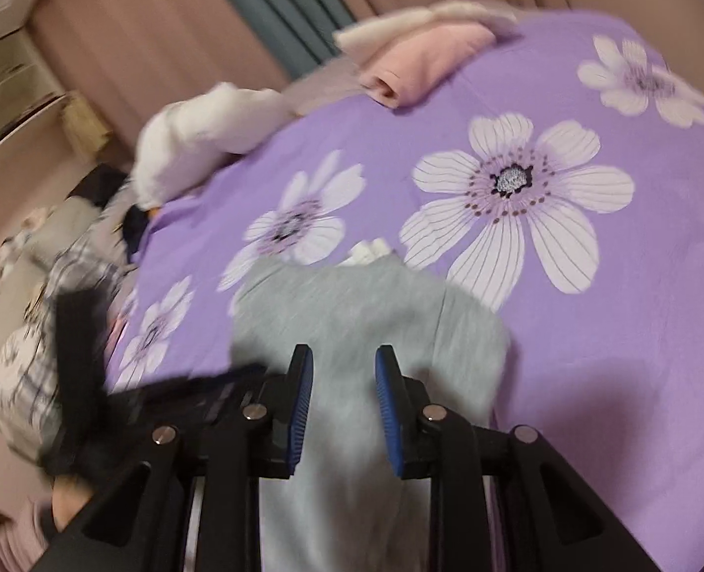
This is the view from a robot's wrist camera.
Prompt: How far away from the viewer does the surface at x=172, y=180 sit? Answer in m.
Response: 0.565

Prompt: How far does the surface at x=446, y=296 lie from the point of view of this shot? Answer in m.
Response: 0.153

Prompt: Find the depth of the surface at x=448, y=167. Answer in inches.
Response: 11.9

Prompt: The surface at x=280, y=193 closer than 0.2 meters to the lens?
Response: no

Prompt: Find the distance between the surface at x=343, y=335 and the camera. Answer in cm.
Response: 17.4

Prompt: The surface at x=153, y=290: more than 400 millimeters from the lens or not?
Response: yes

